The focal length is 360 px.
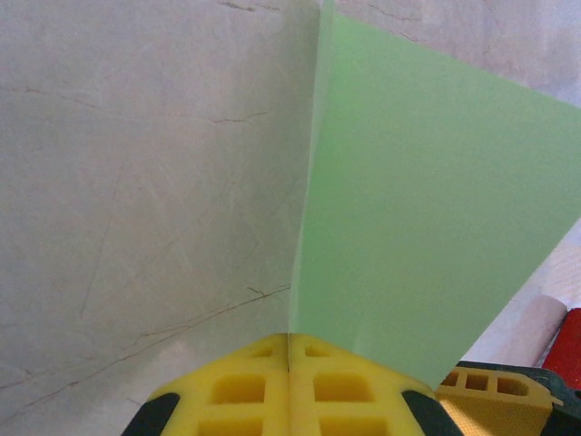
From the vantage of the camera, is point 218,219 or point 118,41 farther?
point 218,219

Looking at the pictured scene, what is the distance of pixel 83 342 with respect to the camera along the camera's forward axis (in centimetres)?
8.1

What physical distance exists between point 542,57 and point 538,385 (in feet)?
0.614

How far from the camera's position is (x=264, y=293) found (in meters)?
0.112

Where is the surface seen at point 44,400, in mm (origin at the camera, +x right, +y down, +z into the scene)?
(-53, 40, 78)

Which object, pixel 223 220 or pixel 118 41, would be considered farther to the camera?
pixel 223 220

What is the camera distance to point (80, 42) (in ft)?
0.224

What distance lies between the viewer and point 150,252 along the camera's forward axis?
86 millimetres

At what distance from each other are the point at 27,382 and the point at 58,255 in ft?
0.093

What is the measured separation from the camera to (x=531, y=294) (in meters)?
0.304

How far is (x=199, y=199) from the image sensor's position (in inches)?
3.59

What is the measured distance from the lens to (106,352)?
84mm

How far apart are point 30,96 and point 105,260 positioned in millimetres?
36

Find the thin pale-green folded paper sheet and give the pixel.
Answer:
(408, 200)

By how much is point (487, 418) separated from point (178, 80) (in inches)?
5.91

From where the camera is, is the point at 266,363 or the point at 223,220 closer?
the point at 266,363

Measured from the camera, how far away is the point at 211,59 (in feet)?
0.280

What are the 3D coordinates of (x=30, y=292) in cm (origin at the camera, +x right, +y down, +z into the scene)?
(-5.2, 1.5, 7.2)
